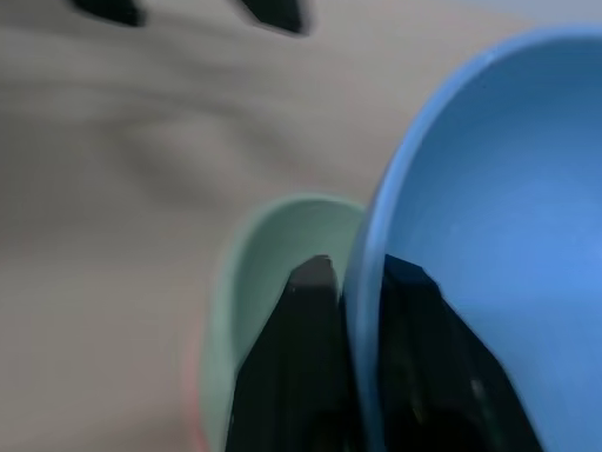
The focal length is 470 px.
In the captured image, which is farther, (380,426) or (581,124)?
(581,124)

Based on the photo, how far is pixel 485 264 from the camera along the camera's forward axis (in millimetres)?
128

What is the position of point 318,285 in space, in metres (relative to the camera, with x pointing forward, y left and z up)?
(0.071, -0.003, -0.009)

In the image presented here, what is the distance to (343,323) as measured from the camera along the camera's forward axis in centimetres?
7.2

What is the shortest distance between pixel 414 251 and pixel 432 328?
0.162 feet

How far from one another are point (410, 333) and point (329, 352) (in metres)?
0.01

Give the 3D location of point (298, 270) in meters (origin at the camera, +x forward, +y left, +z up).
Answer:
(0.076, 0.000, -0.007)

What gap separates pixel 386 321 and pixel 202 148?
0.800 feet

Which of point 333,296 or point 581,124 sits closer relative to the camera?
point 333,296

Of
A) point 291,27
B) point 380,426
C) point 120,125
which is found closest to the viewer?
point 380,426

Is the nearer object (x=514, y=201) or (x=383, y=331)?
(x=383, y=331)

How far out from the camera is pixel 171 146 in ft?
0.93

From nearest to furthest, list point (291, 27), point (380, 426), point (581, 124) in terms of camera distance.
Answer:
point (380, 426) → point (581, 124) → point (291, 27)

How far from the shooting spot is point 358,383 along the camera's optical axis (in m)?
0.07

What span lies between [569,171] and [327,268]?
92 millimetres

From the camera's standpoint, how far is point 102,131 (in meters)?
0.28

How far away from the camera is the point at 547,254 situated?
0.13 metres

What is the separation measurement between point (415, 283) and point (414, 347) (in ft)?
0.04

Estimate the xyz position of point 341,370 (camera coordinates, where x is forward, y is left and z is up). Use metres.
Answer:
(0.061, -0.005, -0.019)

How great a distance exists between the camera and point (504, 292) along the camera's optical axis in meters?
0.13

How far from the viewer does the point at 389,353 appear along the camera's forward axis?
2.61 inches

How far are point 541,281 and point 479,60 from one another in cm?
8.0

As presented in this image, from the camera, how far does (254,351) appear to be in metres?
0.06
